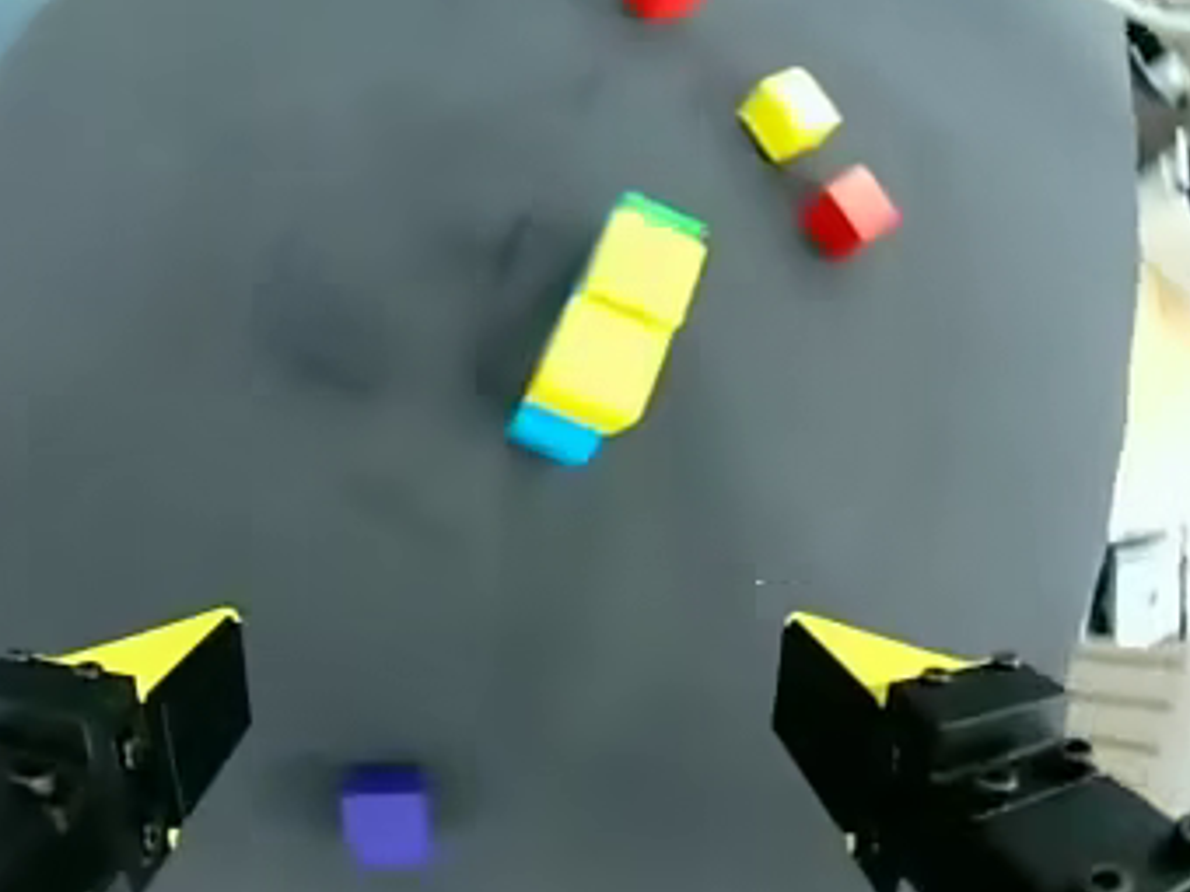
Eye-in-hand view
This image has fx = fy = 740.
Were the red cube at (852, 208) exchanged with an item placed at the very middle of the picture, in which direction, left or right, would the item be carried? right
If the camera were centred on the red cube at (852, 208) and should pan to centre the placed yellow cube at (642, 271), which pan direction would be an error, right or left? right
Would a gripper moving from the placed yellow cube at (642, 271) to the purple cube at (386, 802) need to go leftward in the frame? yes
With y measured downward from the top of the image, whose center has the higher y number, the purple cube at (386, 802) or the red cube at (852, 208)? the purple cube
